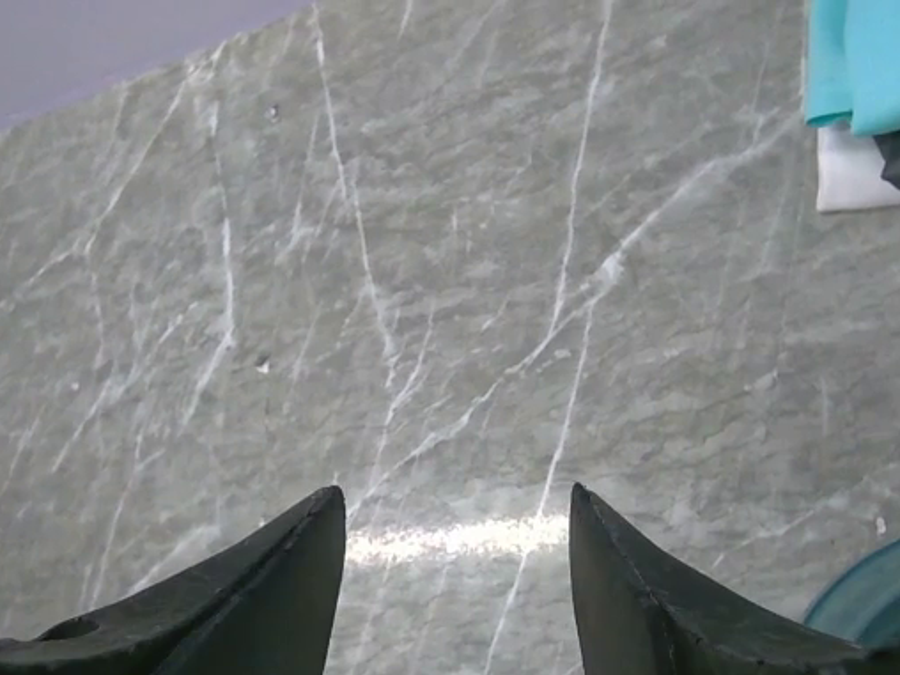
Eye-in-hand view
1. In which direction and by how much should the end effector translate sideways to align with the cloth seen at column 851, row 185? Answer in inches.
right by 7.4 inches
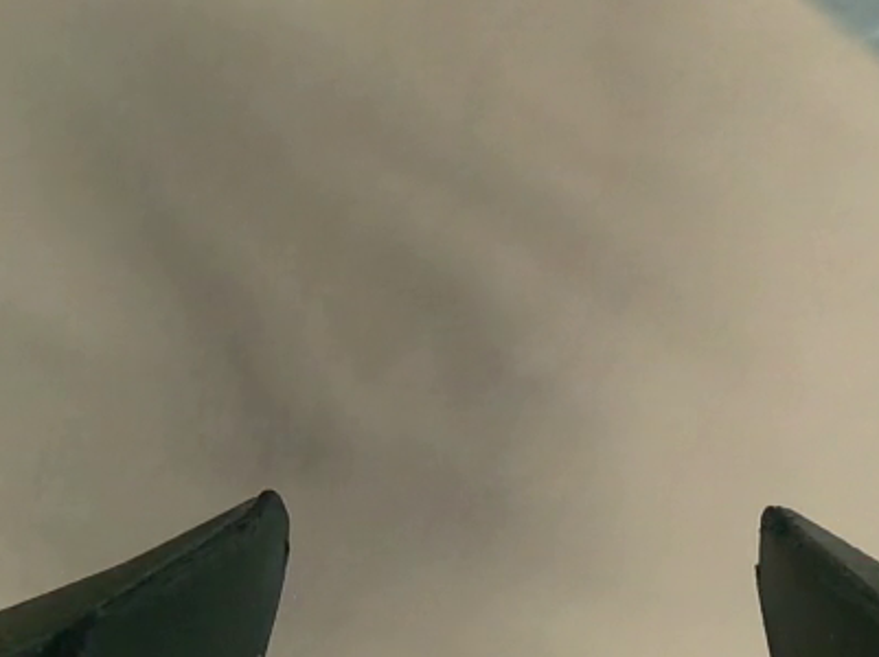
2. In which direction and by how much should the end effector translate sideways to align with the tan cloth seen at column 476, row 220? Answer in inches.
left by 0.6 inches
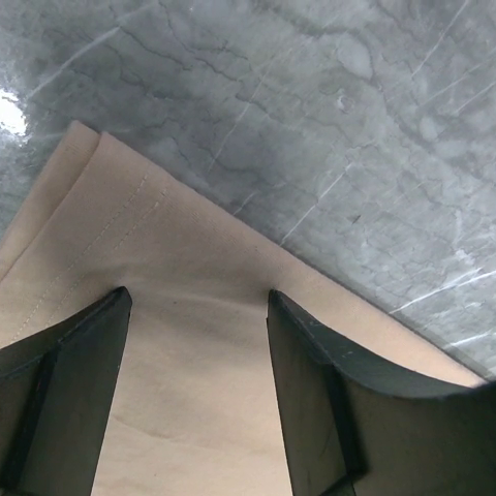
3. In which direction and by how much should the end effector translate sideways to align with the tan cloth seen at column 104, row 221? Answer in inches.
left by 1.2 inches
